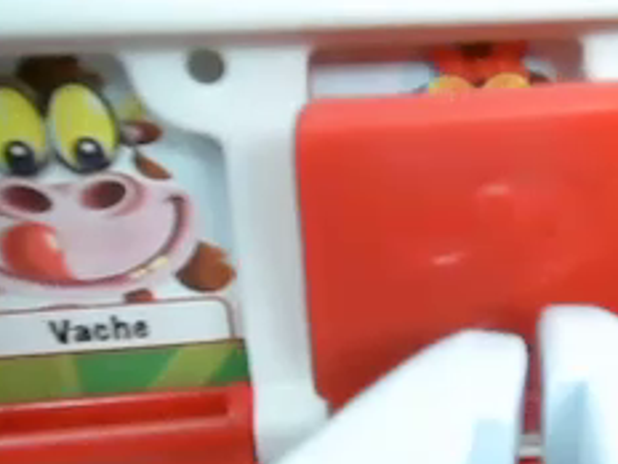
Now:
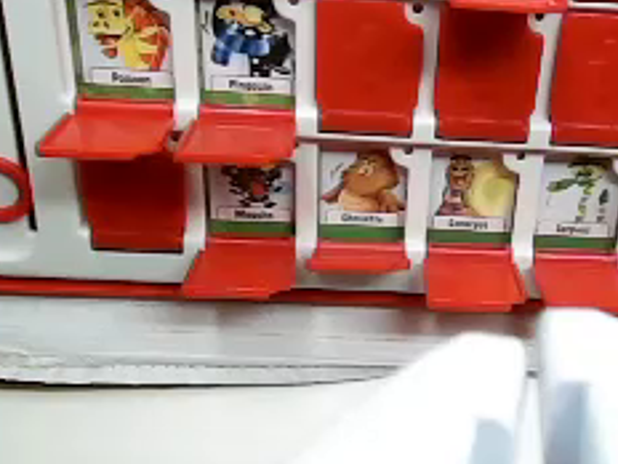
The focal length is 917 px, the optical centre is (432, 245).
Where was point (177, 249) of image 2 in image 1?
out of view
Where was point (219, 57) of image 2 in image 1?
out of view
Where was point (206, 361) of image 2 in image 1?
out of view
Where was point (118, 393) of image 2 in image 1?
out of view
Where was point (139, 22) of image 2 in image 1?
out of view
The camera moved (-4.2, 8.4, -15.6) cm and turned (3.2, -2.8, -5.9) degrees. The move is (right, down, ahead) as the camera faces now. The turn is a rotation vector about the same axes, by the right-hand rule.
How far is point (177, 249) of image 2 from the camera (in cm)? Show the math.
Same point in image 1: out of view, so can't triangulate
Estimated depth ≈ 26.4 cm
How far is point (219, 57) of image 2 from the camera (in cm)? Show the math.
Same point in image 1: out of view, so can't triangulate
Estimated depth ≈ 24.4 cm
